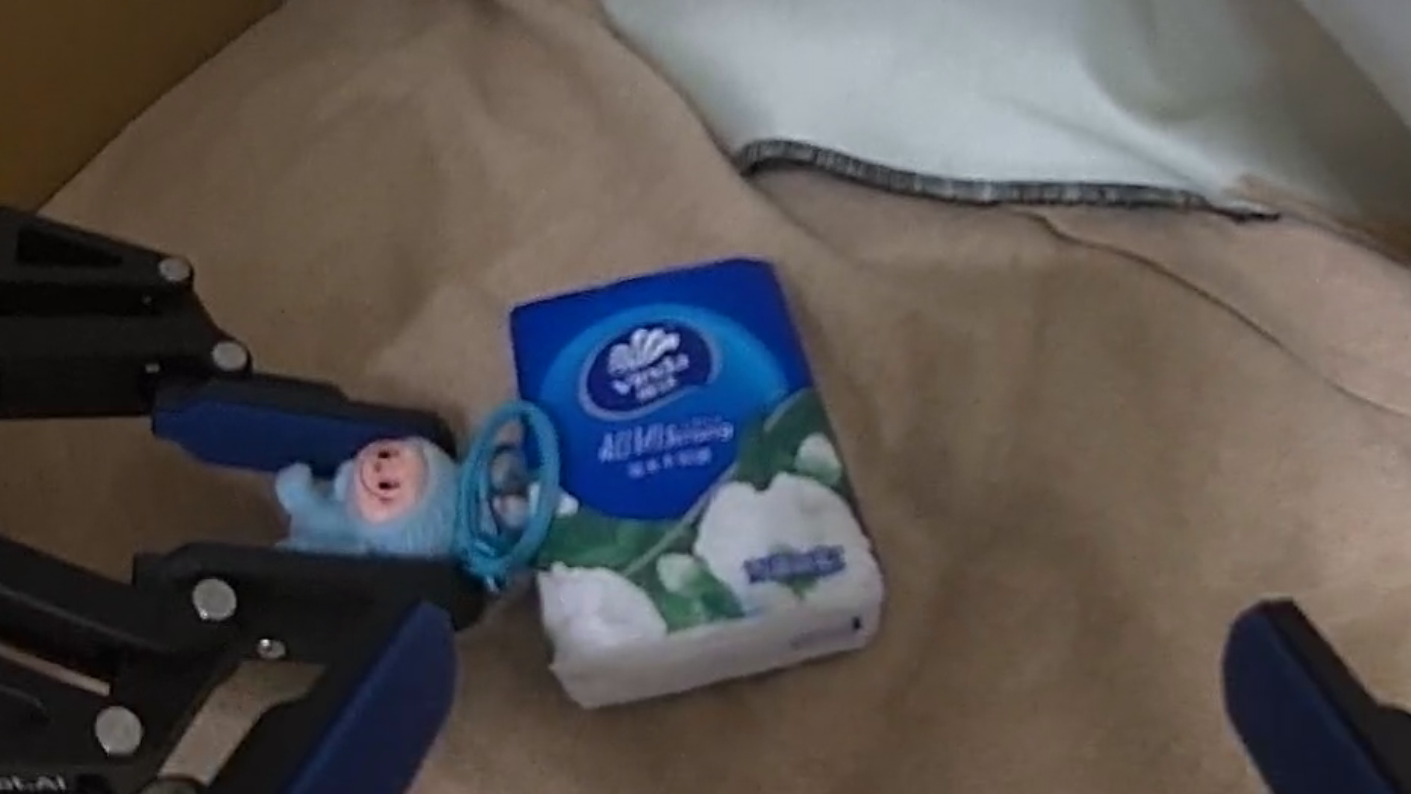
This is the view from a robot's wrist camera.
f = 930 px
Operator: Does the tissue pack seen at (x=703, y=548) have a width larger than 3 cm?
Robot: yes
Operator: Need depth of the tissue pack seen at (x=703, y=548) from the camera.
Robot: 13.1 cm
